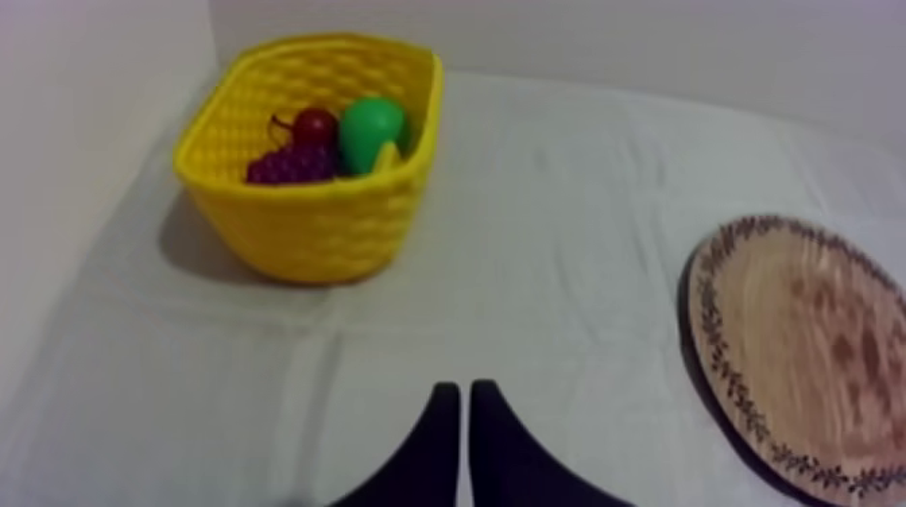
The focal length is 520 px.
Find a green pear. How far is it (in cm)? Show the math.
Position in the image: (371, 132)
Edges: (339, 140), (406, 128)
Span in the image = √((406 − 339)² + (140 − 128)²) = 68 px
True span ≈ 5.9 cm
Distance = focal length × true span ÷ span in the image = 520 × 5.9 ÷ 68 = 45.1 cm
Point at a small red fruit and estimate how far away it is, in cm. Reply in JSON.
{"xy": [314, 127], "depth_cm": 44.3}
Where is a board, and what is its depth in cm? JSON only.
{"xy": [809, 352], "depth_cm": 35.0}
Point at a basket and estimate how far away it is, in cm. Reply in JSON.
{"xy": [317, 223], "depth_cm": 32.0}
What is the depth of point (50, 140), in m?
0.35
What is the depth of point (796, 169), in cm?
51.4
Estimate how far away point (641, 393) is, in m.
0.34
